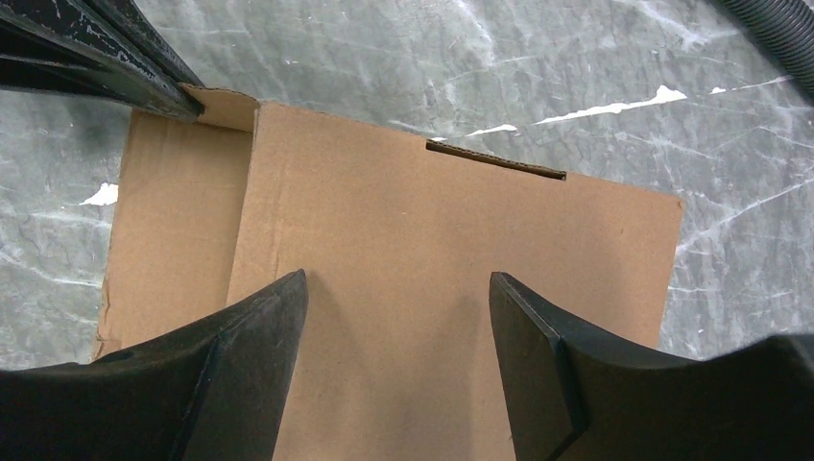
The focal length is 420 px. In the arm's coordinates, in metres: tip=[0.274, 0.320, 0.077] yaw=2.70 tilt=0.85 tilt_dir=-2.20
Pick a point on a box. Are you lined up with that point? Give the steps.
Box: pixel (273, 189)
Going straight down, the gripper lands at: (394, 277)
Gap right in the image ~ -0.044 m
Gap up in the image ~ 0.032 m
Image right, in the arm's axes = (cos(yaw), sin(yaw)) = (cos(2.70), sin(2.70)) = (-0.904, 0.427)
Image up, in the arm's axes = (-sin(yaw), cos(yaw)) = (-0.427, -0.904)
Move = gap right * image right + gap up * image up = -0.044 * (-0.904, 0.427) + 0.032 * (-0.427, -0.904) = (0.026, -0.048) m
Goal = tip + move = (0.274, 0.320) + (0.026, -0.048) = (0.300, 0.272) m
Distance to move = sqrt(0.026**2 + (-0.048)**2) = 0.055 m
Lined up (within 0.02 m)? 0.055 >= 0.02, so no
